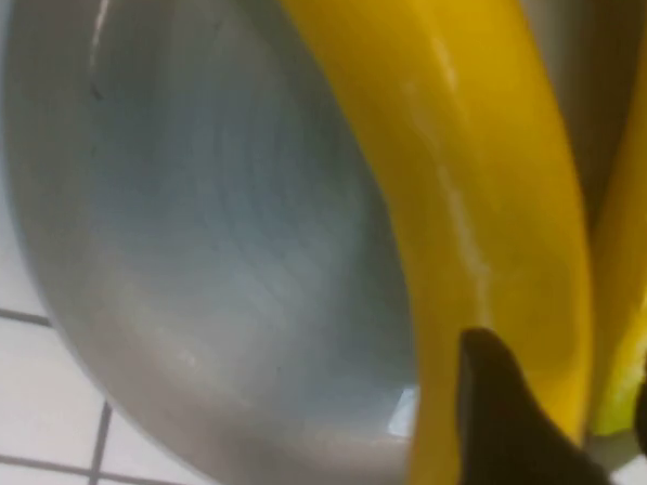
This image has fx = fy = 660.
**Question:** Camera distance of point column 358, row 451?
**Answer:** Estimated at 17.8 cm.

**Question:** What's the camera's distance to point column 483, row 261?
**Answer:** Its depth is about 12.7 cm.

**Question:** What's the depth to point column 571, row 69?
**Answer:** Around 15.9 cm.

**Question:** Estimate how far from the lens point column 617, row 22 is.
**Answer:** Point column 617, row 22 sits about 15.6 cm away.

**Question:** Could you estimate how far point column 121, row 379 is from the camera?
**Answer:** I'd estimate 15.9 cm.

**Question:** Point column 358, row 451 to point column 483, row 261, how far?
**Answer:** roughly 7.7 cm

